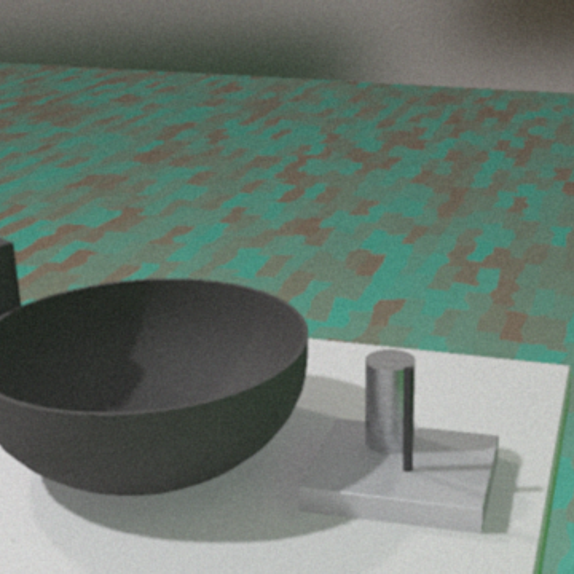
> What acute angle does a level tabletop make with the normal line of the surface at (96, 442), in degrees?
5
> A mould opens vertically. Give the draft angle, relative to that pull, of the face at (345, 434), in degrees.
90
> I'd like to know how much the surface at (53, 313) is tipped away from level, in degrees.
87
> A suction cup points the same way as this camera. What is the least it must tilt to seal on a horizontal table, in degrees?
69
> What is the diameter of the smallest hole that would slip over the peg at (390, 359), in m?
0.026
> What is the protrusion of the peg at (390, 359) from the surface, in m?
0.048
